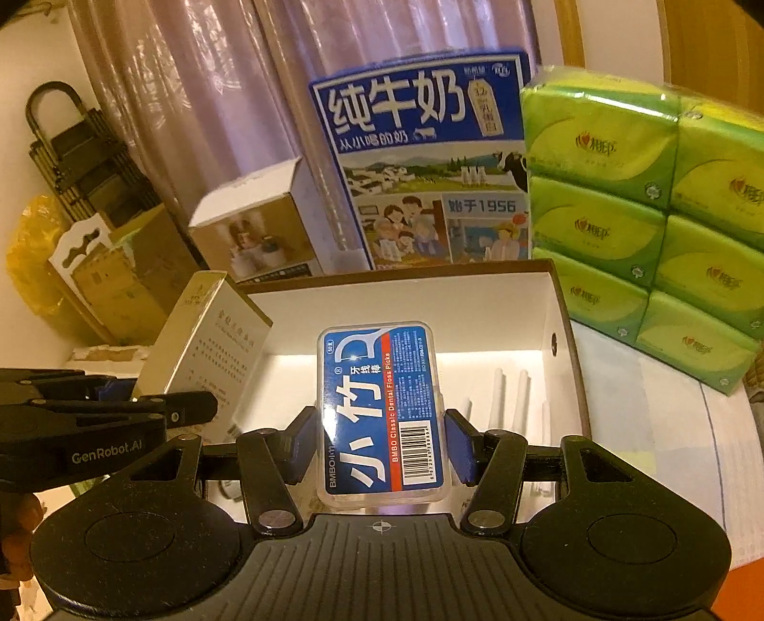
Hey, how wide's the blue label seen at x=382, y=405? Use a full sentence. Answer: A gripper closing on the blue label seen at x=382, y=405 needs an opening of about 4.3 centimetres.
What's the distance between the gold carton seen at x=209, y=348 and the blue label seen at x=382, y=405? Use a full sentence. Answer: The vector from the gold carton seen at x=209, y=348 to the blue label seen at x=382, y=405 has a length of 12.0 centimetres.
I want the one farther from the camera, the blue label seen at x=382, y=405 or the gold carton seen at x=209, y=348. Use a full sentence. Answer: Of the blue label seen at x=382, y=405 and the gold carton seen at x=209, y=348, the camera is farther from the gold carton.
